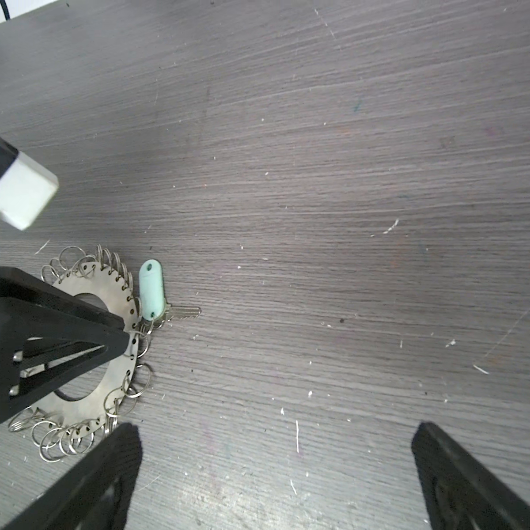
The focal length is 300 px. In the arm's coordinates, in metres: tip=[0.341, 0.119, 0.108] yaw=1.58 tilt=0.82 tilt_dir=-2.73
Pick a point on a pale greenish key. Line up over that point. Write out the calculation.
Pale greenish key: pixel (157, 310)
Where the gripper would land: (337, 398)
Gap right in the picture ≈ -0.137 m
Gap up in the picture ≈ 0.057 m
Picture right, in the arm's axes = (cos(yaw), sin(yaw)) = (cos(1.58), sin(1.58)) = (-0.009, 1.000)
Picture up, in the arm's axes = (-sin(yaw), cos(yaw)) = (-1.000, -0.009)
Move = gap right × picture right + gap up × picture up = -0.137 × (-0.009, 1.000) + 0.057 × (-1.000, -0.009) = (-0.056, -0.138) m
New position = tip + move = (0.341, 0.119) + (-0.056, -0.138) = (0.285, -0.019) m
Length of the move = √((-0.056)² + (-0.138)²) = 0.149 m
Already lined up (within 0.02 m)? 0.149 ≥ 0.02, so no
